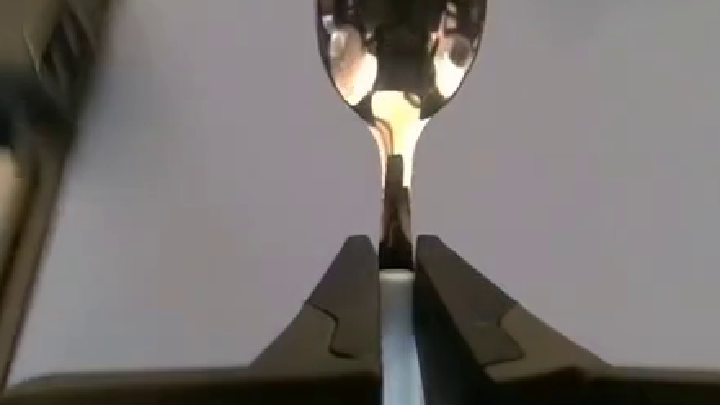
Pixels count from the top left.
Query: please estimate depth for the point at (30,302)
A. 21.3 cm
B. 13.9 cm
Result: A
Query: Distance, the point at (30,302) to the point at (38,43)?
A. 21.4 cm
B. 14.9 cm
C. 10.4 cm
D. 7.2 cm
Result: C
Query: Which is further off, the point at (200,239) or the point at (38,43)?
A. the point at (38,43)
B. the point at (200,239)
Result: B
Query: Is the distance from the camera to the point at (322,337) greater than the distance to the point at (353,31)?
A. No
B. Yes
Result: A
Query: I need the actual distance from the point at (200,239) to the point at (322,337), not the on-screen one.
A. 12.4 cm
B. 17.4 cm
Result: B
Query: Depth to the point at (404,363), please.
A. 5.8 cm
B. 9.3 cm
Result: B
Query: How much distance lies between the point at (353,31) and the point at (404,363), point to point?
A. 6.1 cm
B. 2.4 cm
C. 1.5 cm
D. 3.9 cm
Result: A
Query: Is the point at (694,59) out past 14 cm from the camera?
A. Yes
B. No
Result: A
